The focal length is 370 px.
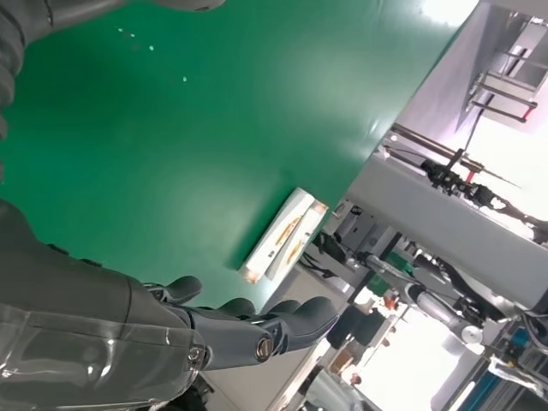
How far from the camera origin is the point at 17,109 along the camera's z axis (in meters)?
0.232

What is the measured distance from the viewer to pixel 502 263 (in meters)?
1.422

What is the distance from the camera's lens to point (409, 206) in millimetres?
1562

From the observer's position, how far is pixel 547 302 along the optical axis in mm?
1354

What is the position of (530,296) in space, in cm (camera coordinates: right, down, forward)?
(92.7, 33.1, 137.3)

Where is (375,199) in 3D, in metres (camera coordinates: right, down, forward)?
(0.435, -0.023, 1.616)

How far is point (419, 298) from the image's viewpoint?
181.1 cm

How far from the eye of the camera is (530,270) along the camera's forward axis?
138.9 centimetres

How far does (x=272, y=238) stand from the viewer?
0.628 m

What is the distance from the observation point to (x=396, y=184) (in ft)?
5.242

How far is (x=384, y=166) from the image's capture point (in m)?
1.634

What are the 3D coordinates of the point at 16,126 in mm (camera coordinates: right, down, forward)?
(-172, -53, 237)
